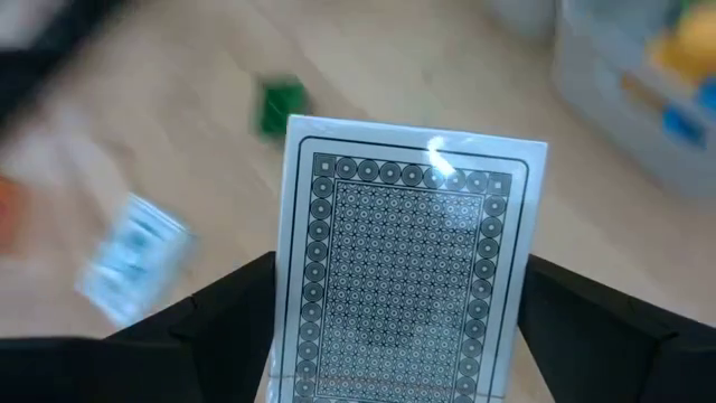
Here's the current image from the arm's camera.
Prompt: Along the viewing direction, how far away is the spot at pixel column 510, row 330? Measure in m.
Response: Roughly 0.095 meters from the viewpoint.

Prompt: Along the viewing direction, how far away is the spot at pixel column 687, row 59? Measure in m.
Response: Roughly 0.173 meters from the viewpoint.

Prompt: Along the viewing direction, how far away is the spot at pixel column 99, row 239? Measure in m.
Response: Roughly 0.331 meters from the viewpoint.

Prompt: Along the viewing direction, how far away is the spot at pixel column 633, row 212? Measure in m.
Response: Roughly 0.208 meters from the viewpoint.

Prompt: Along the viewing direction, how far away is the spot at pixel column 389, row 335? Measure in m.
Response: Roughly 0.097 meters from the viewpoint.

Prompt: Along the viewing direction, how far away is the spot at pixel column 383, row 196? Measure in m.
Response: Roughly 0.093 meters from the viewpoint.

